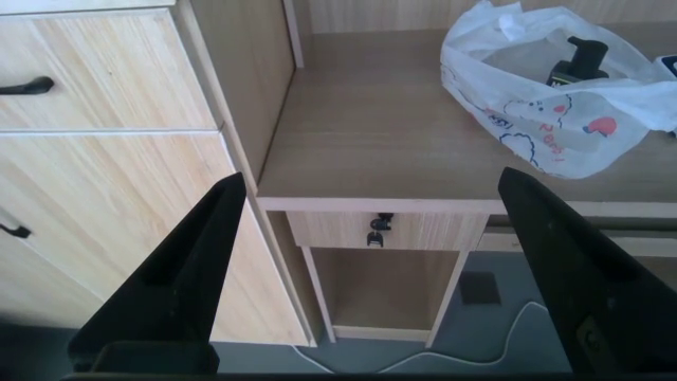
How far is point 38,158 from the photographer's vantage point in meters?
0.42

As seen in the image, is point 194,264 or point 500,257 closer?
point 194,264

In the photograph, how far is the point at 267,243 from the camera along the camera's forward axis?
0.54 meters

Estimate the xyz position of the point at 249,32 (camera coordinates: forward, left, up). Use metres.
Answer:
(0.414, 0.112, 0.205)

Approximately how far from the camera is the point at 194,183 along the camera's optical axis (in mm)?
439

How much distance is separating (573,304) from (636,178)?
47.3 centimetres

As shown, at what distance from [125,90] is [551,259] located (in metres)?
0.39

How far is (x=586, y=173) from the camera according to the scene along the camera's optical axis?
38.6 cm

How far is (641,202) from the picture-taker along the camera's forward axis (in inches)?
16.27

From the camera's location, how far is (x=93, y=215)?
504mm

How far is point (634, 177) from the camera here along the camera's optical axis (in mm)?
436

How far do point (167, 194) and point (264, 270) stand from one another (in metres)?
0.22

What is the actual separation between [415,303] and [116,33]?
0.85 metres

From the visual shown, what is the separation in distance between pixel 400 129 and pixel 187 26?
1.030 ft

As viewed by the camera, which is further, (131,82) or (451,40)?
(451,40)

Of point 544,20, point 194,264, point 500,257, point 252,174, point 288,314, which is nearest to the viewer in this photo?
point 194,264

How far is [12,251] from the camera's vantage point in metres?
0.61

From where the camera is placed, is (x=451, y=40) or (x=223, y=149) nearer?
(x=223, y=149)

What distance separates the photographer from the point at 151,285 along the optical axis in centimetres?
8.1

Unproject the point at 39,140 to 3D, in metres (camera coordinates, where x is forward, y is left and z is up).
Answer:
(0.395, 0.352, 0.071)

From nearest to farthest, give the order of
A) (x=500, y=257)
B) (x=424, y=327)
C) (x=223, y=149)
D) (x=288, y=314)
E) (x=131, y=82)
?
(x=131, y=82), (x=223, y=149), (x=288, y=314), (x=424, y=327), (x=500, y=257)

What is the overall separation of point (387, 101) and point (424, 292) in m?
0.57

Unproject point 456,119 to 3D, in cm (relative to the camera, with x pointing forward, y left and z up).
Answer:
(52.0, -17.5, 12.4)
